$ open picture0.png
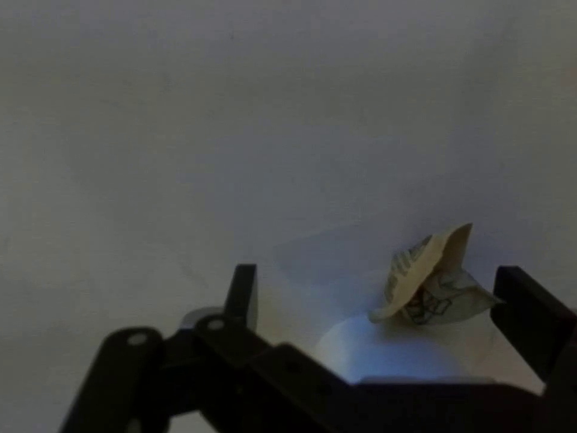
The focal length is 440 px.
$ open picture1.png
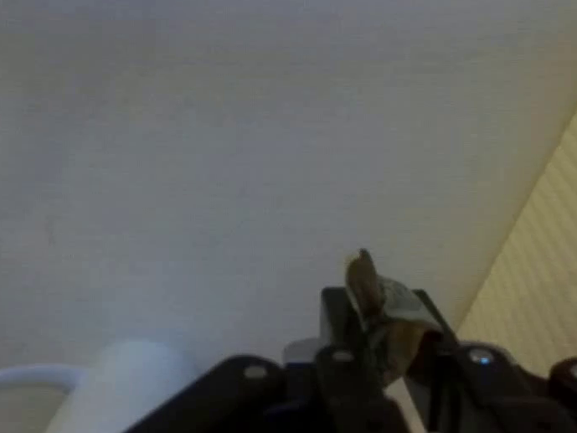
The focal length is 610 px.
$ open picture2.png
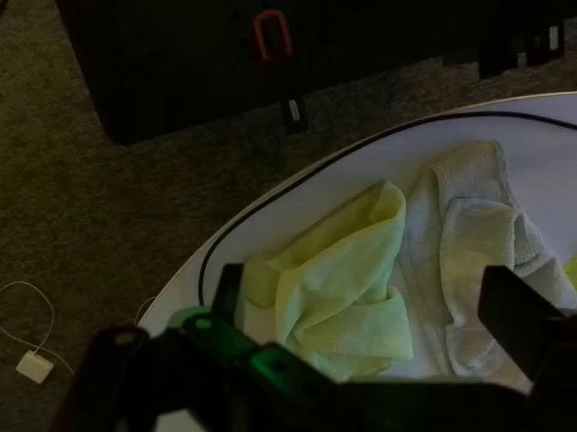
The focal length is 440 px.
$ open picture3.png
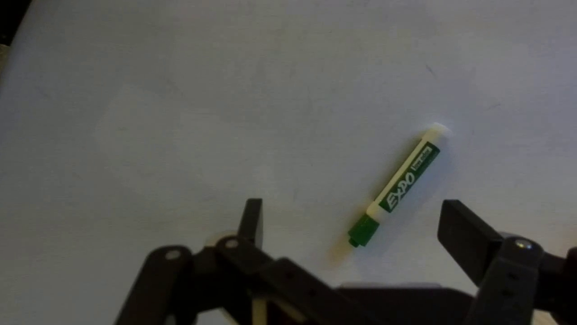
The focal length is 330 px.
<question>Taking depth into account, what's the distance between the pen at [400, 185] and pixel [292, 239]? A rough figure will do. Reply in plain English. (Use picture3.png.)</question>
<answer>~10 cm</answer>
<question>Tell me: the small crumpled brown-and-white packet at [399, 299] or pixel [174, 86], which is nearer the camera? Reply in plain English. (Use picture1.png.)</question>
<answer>Closer: the small crumpled brown-and-white packet at [399, 299]</answer>
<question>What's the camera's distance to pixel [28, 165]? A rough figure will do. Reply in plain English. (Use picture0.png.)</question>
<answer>I'd estimate 14 cm.</answer>
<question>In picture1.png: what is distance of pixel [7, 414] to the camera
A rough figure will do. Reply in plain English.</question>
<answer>Estimated at 32 cm.</answer>
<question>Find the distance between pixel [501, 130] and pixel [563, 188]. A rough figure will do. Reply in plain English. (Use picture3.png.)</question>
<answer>Roughly 8 cm.</answer>
